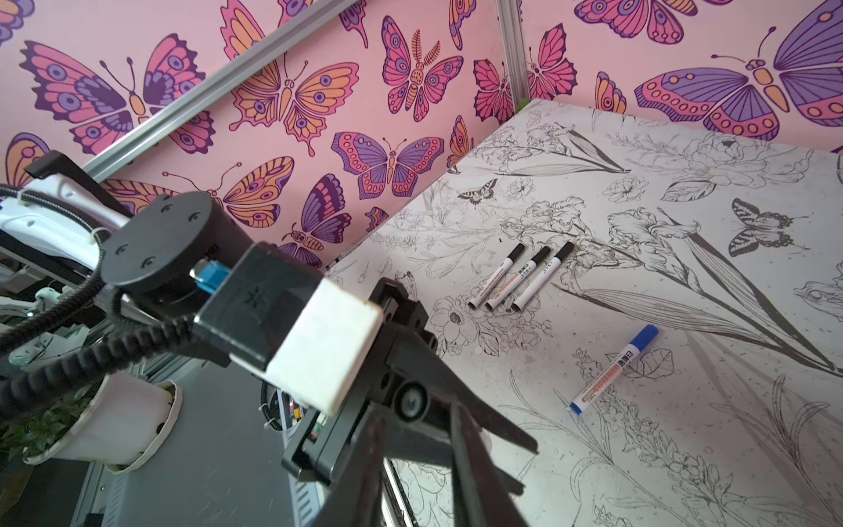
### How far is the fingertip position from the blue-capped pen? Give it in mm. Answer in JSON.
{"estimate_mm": 350}

